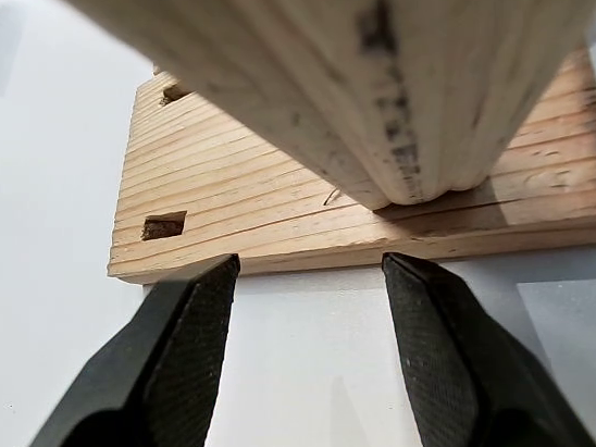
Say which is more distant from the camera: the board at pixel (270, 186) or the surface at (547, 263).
board at pixel (270, 186)
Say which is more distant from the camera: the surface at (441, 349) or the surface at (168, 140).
surface at (168, 140)
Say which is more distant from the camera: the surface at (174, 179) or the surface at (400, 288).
surface at (174, 179)
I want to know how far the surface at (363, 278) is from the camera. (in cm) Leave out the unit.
14.2
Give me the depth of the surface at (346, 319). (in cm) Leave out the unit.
14.1
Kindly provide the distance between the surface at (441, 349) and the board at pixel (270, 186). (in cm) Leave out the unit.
10.8
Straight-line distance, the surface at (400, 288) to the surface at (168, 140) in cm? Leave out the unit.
18.1
